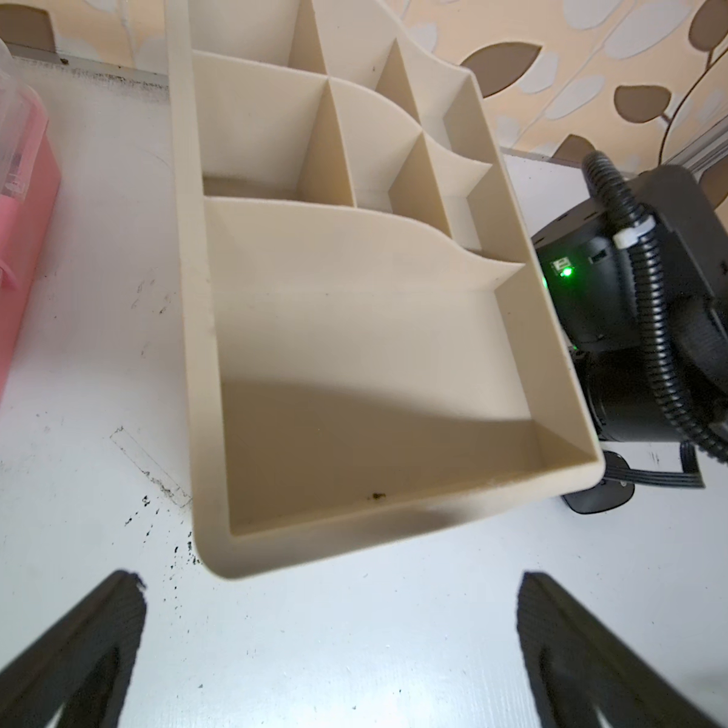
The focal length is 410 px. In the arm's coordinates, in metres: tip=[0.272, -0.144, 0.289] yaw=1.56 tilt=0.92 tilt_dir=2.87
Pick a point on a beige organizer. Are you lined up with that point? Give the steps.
Beige organizer: at (388, 413)
Spot straight below the gripper: (224, 562)
Gap right in the picture ≈ 0.042 m
Gap up in the picture ≈ 0.058 m
Picture right, in the arm's axes = (cos(yaw), sin(yaw)) = (cos(1.56), sin(1.56)) = (0.011, 1.000)
Picture up, in the arm's axes = (-sin(yaw), cos(yaw)) = (-1.000, 0.011)
Move = gap right * picture right + gap up * picture up = 0.042 * (0.011, 1.000) + 0.058 * (-1.000, 0.011) = (-0.058, 0.043) m
Goal = tip + move = (0.272, -0.144) + (-0.058, 0.043) = (0.214, -0.101) m
Distance to move = sqrt((-0.058)^2 + 0.043^2) = 0.072 m
Lined up (within 0.02 m)? 0.072 >= 0.02, so no
